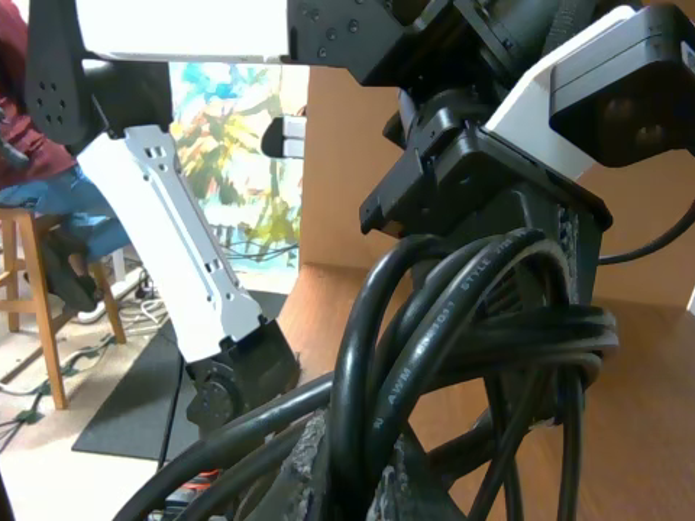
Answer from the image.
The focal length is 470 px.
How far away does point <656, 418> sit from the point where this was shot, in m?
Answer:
Approximately 0.614 m.
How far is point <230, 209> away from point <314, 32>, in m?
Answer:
Approximately 2.474 m.
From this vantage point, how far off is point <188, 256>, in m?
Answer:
Approximately 0.393 m.
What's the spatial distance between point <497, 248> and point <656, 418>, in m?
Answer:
Approximately 0.682 m.
